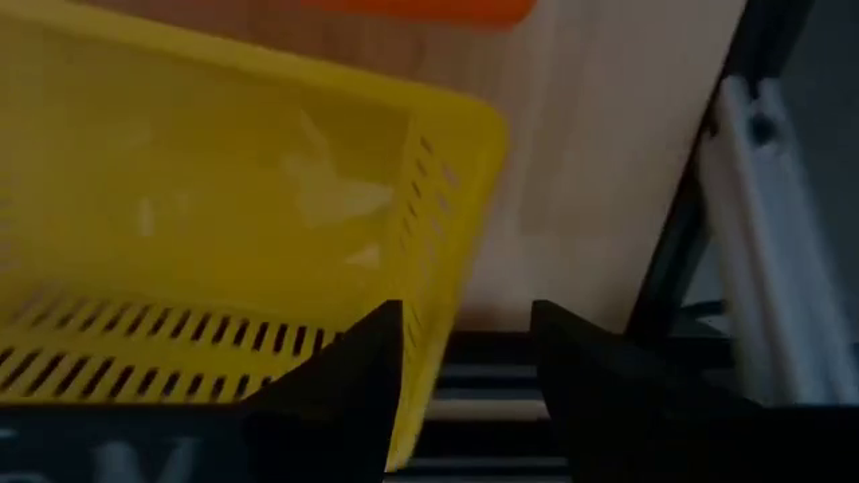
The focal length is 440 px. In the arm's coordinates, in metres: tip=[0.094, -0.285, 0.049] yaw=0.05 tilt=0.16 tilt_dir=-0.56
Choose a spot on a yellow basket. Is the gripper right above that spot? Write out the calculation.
Yellow basket: at (246, 185)
Going straight down, the gripper lands at: (443, 240)
Error right in the image ~ -0.064 m
Error up in the image ~ 0.022 m
Image right, in the arm's axes = (cos(yaw), sin(yaw)) = (cos(0.05), sin(0.05)) = (0.999, 0.050)
Image up, in the arm's axes = (-sin(yaw), cos(yaw)) = (-0.050, 0.999)
Move = error right * image right + error up * image up = -0.064 * (0.999, 0.050) + 0.022 * (-0.050, 0.999) = (-0.065, 0.019) m
Goal = tip + move = (0.094, -0.285) + (-0.065, 0.019) = (0.029, -0.266) m
Distance to move = sqrt((-0.065)**2 + 0.019**2) = 0.068 m
Lined up (within 0.02 m)? 0.068 >= 0.02, so no
